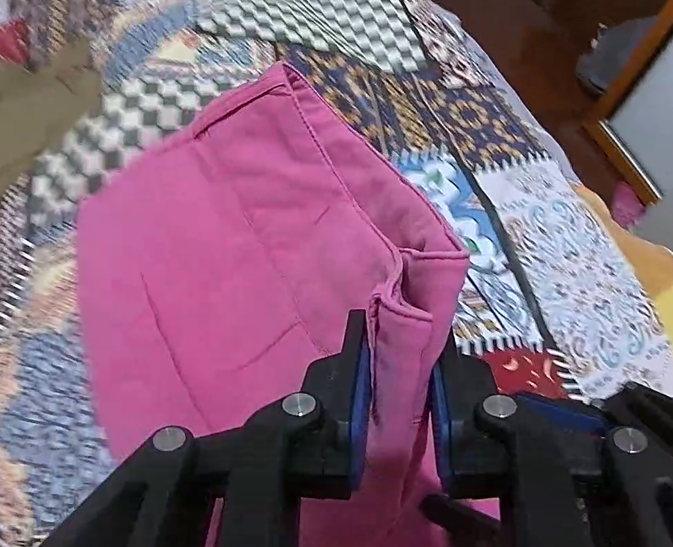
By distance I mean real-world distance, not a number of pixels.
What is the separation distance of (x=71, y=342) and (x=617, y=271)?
15.68 inches

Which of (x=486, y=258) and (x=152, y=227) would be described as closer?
(x=152, y=227)

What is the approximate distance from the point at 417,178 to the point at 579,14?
6.668 feet

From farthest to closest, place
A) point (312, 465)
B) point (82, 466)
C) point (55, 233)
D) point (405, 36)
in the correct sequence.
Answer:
point (405, 36), point (55, 233), point (82, 466), point (312, 465)

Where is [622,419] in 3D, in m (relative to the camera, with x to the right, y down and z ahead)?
(0.137, 0.079, 0.168)

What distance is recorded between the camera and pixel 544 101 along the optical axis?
1.31 m

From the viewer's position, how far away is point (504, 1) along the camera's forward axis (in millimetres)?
1701

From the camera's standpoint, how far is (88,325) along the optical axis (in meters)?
0.19

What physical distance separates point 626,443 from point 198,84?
1.112ft

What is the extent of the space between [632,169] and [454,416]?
1.42 meters

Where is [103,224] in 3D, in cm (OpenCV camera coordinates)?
(-13.5, -2.3, 21.7)

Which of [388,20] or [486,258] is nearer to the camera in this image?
[486,258]

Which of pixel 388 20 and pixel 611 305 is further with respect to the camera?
pixel 388 20

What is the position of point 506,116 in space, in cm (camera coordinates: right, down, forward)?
(18.2, -16.8, 41.2)

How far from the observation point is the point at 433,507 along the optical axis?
15.4 centimetres

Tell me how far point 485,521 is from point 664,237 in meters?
0.99

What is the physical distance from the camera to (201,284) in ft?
0.60

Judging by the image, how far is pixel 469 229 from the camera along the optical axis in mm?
339

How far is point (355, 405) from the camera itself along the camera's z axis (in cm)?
8.0

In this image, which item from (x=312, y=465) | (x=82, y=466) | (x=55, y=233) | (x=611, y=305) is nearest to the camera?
(x=312, y=465)

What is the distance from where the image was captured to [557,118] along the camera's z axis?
50.01 inches

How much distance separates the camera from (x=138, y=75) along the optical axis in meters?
0.28

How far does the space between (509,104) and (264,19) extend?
283 mm
